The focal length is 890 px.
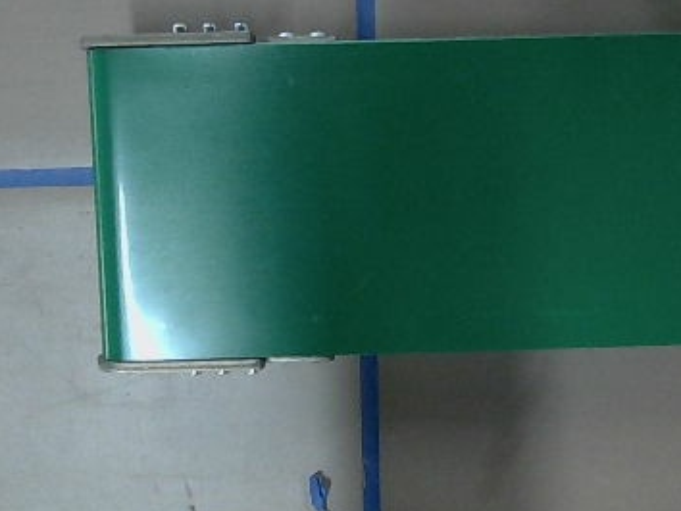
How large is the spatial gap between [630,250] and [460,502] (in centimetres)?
18.4

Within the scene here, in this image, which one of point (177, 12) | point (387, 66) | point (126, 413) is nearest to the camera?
point (387, 66)

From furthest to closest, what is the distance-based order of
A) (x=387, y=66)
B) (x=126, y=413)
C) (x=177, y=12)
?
(x=126, y=413), (x=177, y=12), (x=387, y=66)

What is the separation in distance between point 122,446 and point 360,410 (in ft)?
0.449

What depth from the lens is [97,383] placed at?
501 millimetres

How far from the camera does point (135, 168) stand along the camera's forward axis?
41.3 centimetres

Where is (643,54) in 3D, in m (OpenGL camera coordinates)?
(0.141, 0.094, -0.414)

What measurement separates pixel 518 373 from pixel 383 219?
0.146m

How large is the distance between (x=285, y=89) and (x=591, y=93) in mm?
143

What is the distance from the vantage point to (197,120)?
1.348ft

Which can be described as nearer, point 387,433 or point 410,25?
point 410,25

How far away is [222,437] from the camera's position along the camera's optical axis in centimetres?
50.9

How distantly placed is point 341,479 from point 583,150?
9.09 inches

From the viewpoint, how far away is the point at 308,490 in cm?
51.5

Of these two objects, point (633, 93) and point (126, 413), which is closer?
point (633, 93)

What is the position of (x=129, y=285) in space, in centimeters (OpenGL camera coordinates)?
(-10.0, -1.4, -42.1)

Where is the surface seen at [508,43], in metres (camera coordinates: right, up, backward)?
(0.078, 0.099, -0.411)

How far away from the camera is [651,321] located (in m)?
0.433

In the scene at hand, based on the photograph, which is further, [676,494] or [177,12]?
[676,494]

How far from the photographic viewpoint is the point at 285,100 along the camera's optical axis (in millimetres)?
411

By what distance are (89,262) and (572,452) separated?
0.293 m

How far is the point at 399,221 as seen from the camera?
421mm

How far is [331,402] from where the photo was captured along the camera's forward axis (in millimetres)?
508
